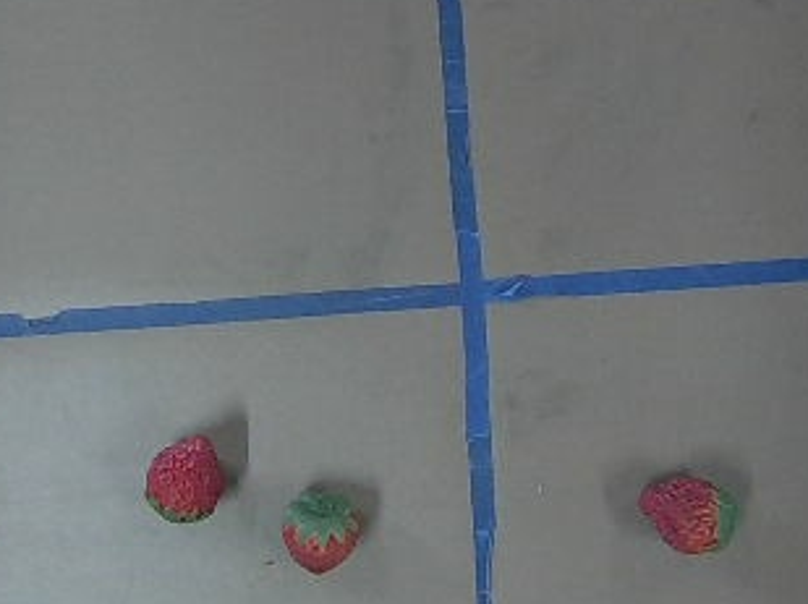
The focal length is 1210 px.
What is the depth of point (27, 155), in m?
0.51
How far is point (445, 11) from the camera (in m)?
0.51
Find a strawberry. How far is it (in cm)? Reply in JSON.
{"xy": [325, 529], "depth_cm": 48.9}
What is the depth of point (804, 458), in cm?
51.7
